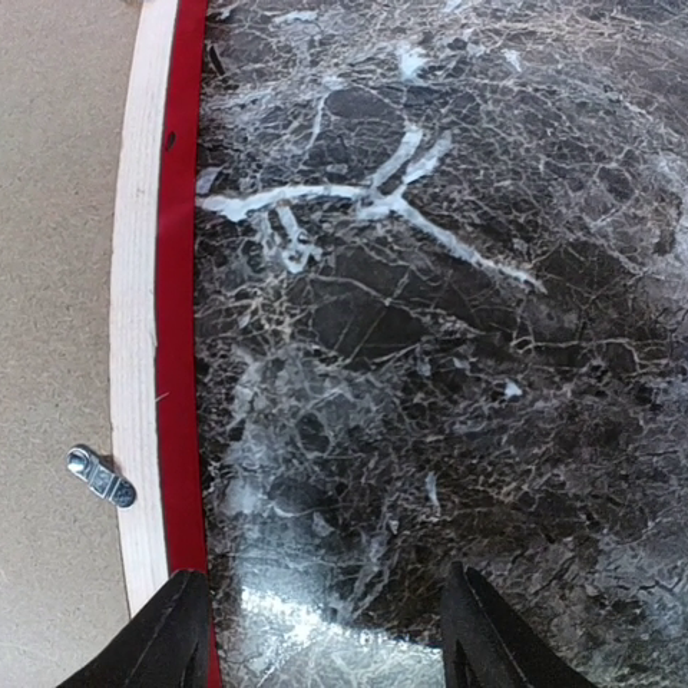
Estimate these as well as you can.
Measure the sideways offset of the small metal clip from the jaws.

74 mm left.

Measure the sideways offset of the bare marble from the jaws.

44 mm right.

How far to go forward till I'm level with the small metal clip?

44 mm.

